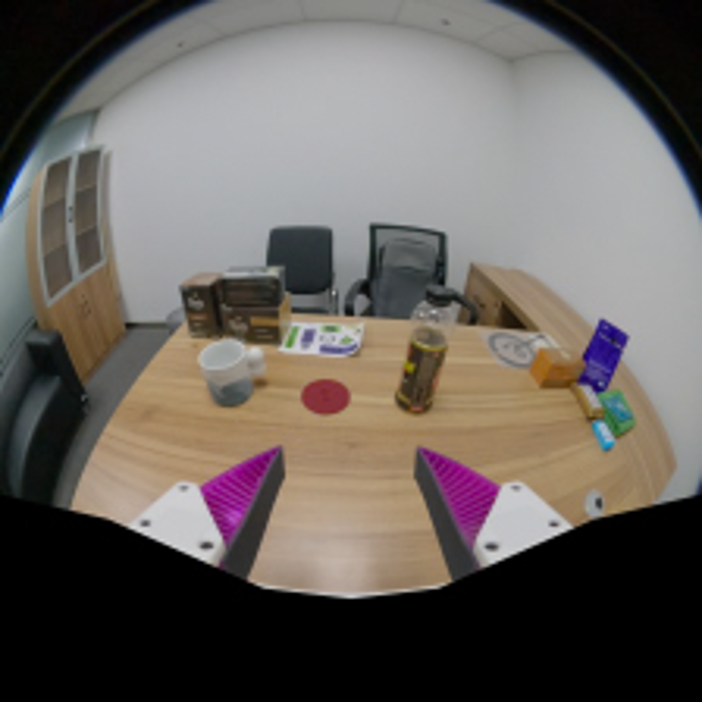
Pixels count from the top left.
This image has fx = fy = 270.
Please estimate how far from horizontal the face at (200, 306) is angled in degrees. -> 89 degrees
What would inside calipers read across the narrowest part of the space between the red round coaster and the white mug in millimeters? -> 76 millimeters
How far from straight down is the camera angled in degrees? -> 55 degrees
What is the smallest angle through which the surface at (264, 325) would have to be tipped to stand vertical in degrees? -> 2 degrees
